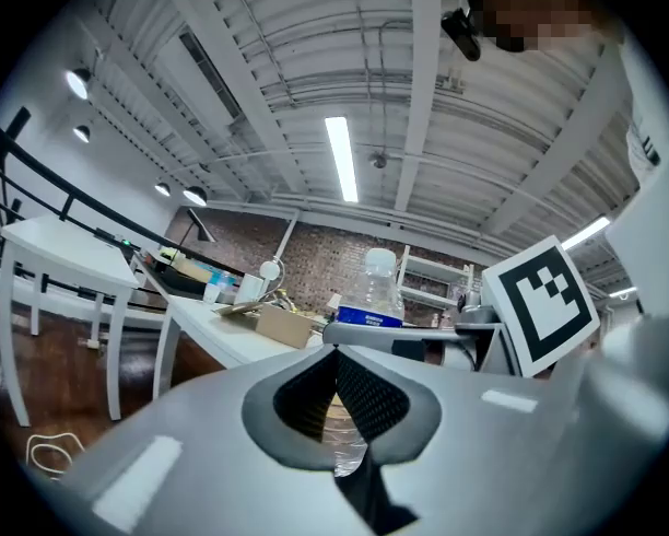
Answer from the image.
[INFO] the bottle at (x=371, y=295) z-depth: 0.5 ft
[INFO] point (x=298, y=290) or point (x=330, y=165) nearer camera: point (x=330, y=165)
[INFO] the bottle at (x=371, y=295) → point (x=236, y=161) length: 12.3 ft
